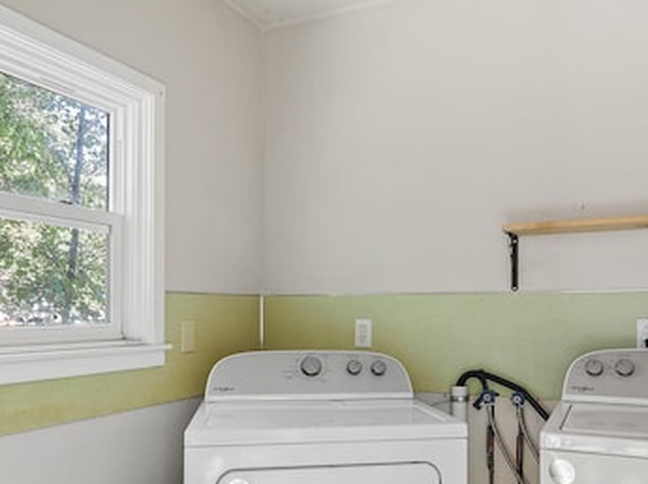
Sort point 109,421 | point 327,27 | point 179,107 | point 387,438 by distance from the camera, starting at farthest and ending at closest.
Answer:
1. point 327,27
2. point 179,107
3. point 109,421
4. point 387,438

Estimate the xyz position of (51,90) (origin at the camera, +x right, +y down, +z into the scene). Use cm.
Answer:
(-79, -43, 185)

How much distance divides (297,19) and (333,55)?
0.77 feet

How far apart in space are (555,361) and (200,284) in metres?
1.31

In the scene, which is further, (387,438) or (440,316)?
(440,316)

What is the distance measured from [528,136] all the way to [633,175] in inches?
15.2

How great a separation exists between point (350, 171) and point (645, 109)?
109cm

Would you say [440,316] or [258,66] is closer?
[440,316]

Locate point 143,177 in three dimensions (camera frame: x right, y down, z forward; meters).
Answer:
(-0.58, -0.20, 2.01)

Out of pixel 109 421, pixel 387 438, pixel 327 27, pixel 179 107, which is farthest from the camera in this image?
pixel 327 27

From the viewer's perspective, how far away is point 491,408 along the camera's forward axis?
6.69 ft

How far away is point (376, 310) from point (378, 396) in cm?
48

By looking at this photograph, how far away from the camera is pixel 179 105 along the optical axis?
2.17 meters

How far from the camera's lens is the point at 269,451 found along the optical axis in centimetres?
143

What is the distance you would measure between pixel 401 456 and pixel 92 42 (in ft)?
4.86

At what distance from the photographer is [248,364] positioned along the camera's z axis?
6.53 feet

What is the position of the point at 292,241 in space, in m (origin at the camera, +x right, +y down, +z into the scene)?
(-0.13, 0.01, 2.52)

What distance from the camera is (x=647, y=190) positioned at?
6.31ft

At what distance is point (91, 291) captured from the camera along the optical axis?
1911 millimetres

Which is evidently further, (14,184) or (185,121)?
(185,121)

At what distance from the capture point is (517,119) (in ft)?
7.07

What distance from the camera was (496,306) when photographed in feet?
6.87

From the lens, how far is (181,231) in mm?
2123
